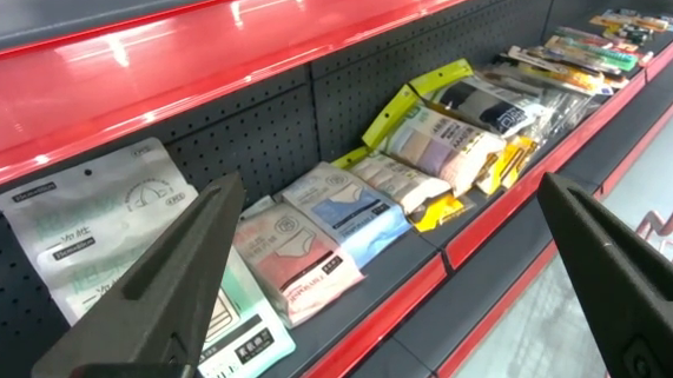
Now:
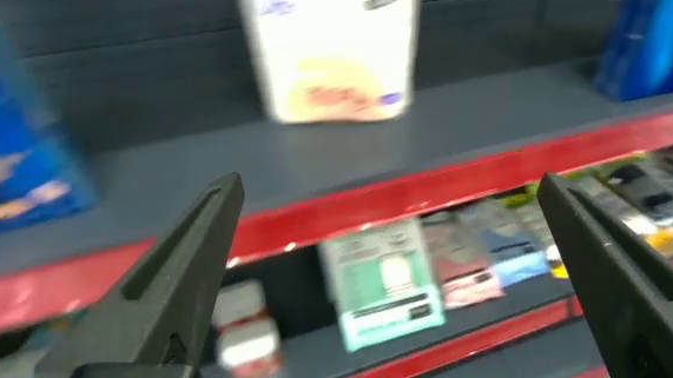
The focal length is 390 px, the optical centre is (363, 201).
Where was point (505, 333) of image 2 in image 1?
[381, 325]
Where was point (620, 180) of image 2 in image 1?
[451, 103]
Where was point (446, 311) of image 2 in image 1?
[294, 328]
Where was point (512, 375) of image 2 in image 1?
[415, 358]
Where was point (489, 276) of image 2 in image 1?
[341, 258]
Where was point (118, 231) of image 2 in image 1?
out of view
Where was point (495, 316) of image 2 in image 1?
[363, 307]
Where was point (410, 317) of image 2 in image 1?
[241, 359]
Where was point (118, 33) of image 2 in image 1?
out of view
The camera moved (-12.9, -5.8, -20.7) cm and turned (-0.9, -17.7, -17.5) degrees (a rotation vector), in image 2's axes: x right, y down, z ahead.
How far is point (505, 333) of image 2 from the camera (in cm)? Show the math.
Same point in image 1: (381, 325)
Lens distortion: small
Without the rotation = (381, 325) rotated by (0.9, 17.7, 17.5) degrees = (465, 343)
Parallax in x = 465 - 505 = -40 px
Pixels from centre = 465 - 363 = 102 px
Depth = (focal length * move right - pixels from centre * move ahead) / parallax = (390 * (-12.9) - 102 * (-20.7)) / (-40) = (-5031 - (-2111.4)) / (-40) = -2919.6 / (-40) = 73.0 cm
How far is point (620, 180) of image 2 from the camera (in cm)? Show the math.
Same point in image 1: (451, 103)
Lens distortion: small
Without the rotation = (451, 103) rotated by (0.9, 17.7, 17.5) degrees = (623, 138)
Parallax in y = 138 - 180 = -42 px
Pixels from centre = 138 - 201 = -63 px
Depth = (focal length * move down - pixels from centre * move ahead) / parallax = (390 * (-5.8) - (-63) * (-20.7)) / (-42) = (-2262 - 1304.1) / (-42) = -3566.1 / (-42) = 84.9 cm
